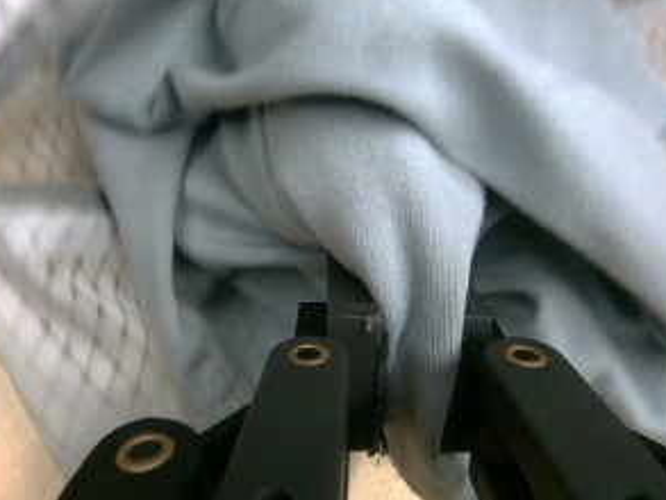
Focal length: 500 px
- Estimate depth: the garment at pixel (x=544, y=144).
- Approx. 80 mm
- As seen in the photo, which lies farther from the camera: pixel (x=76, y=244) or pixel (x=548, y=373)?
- Pixel (x=76, y=244)
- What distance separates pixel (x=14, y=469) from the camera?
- Approx. 116 mm
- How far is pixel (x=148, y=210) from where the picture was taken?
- Approx. 105 mm
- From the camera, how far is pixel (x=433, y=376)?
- Approx. 78 mm
